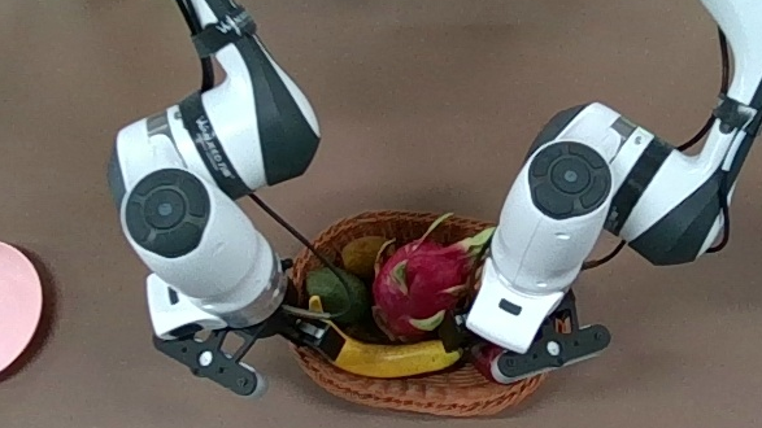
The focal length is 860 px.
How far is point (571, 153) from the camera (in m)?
0.701
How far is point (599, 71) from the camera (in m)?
1.232
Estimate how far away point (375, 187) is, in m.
1.170
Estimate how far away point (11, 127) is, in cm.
121.3
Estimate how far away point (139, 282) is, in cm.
112.9
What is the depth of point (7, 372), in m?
1.083
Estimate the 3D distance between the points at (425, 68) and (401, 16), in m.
0.089
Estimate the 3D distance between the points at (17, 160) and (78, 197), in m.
0.110
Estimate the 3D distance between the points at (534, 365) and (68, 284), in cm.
66.9
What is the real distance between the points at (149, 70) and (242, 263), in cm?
65.9
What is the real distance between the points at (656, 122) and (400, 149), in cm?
36.0
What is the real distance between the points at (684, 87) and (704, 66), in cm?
4.5
